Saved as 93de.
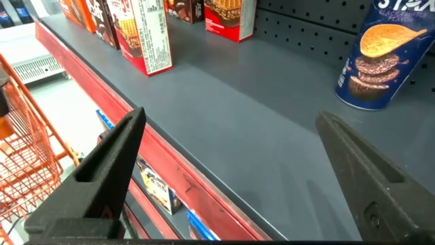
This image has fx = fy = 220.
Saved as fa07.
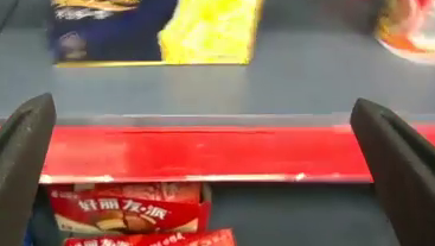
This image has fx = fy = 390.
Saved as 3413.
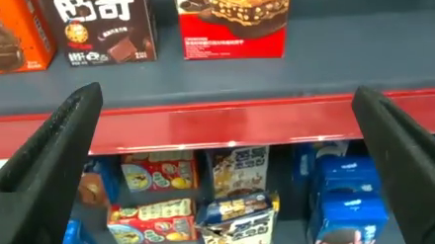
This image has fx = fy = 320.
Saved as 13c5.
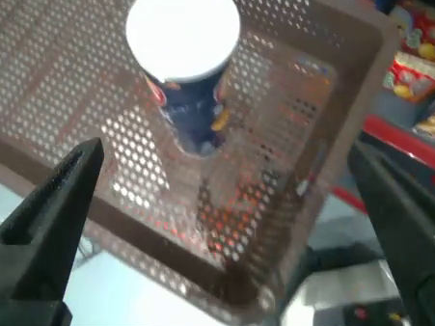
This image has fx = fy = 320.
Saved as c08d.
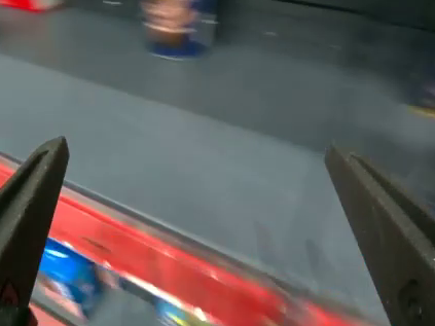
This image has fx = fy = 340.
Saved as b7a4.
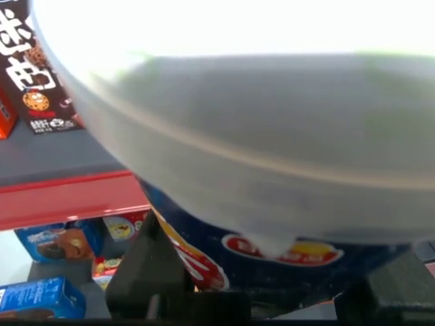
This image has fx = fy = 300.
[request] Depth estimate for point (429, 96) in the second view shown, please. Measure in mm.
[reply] 336 mm.
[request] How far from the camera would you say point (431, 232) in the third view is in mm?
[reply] 86 mm.
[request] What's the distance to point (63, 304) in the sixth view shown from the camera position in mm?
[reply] 510 mm.
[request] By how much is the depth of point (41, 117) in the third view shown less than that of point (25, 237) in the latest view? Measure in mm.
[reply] 315 mm.
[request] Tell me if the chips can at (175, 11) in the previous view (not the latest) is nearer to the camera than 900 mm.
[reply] Yes.
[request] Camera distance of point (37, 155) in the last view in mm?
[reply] 288 mm.
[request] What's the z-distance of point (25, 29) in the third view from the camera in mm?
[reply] 288 mm.
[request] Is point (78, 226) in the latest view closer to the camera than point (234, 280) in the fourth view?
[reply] No.
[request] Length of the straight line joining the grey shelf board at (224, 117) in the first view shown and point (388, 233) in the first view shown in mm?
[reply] 247 mm.
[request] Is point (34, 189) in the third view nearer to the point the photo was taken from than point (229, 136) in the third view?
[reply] Yes.
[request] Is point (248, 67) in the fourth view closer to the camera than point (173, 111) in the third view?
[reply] No.
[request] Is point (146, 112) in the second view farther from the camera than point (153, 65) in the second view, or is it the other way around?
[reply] Point (153, 65) in the second view.
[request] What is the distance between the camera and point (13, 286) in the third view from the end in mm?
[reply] 67 mm.
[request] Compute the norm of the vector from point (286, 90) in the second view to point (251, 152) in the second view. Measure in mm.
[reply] 64 mm.
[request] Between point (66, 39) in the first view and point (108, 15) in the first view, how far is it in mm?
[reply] 153 mm.
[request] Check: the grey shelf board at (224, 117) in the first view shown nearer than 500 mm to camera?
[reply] Yes.
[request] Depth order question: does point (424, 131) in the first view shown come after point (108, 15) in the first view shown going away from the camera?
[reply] No.
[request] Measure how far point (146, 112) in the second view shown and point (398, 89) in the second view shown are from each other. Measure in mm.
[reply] 209 mm.
